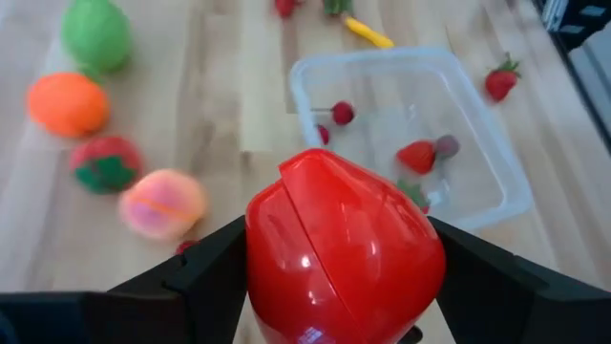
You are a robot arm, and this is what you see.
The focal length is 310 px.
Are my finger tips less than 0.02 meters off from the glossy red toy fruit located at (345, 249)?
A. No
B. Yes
A
